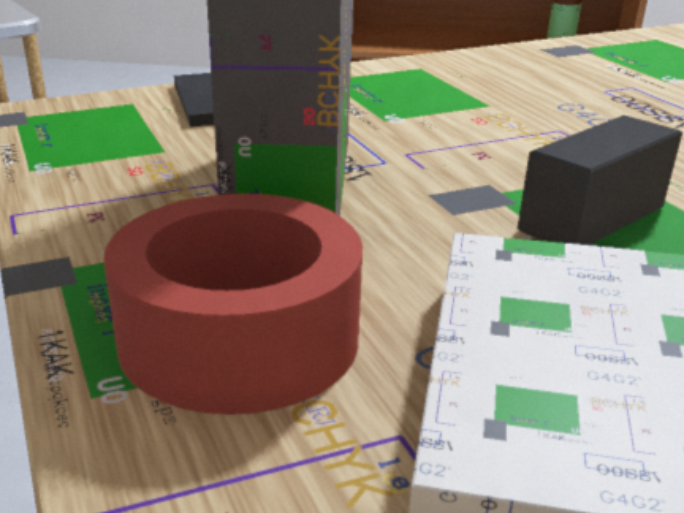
The difference in camera distance, the block at (x=597, y=181) minus the box at (x=673, y=431), is 0.164 metres.
From where the picture was taken, point (x=15, y=200) is about 0.505 metres away.
The camera sees point (x=580, y=100) at a depth of 0.693 metres.
The distance from the block at (x=597, y=181) to the box at (x=673, y=431) is 0.192 metres.
Of the pair point (x=45, y=459) and point (x=301, y=67), the one farther out is point (x=301, y=67).
